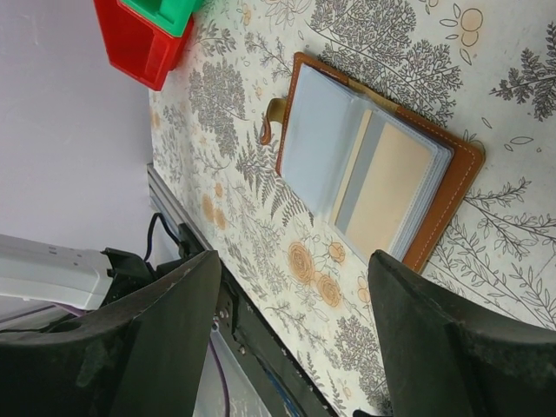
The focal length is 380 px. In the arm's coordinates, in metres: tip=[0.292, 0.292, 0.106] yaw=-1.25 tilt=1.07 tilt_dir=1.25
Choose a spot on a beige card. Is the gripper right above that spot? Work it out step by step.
Beige card: at (402, 156)
Spot straight below the gripper: (441, 214)
Error right in the picture ≈ -0.022 m
Error up in the picture ≈ 0.027 m
Picture right, in the arm's axes = (cos(yaw), sin(yaw)) = (cos(-1.25), sin(-1.25)) = (0.315, -0.949)
Picture up, in the arm's axes = (-sin(yaw), cos(yaw)) = (0.949, 0.315)
Move = error right * picture right + error up * picture up = -0.022 * (0.315, -0.949) + 0.027 * (0.949, 0.315) = (0.019, 0.029) m
Target = tip + move = (0.292, 0.292) + (0.019, 0.029) = (0.311, 0.321) m
Distance to move = sqrt(0.019^2 + 0.029^2) = 0.035 m
Lined up (within 0.02 m)? 0.035 >= 0.02, so no
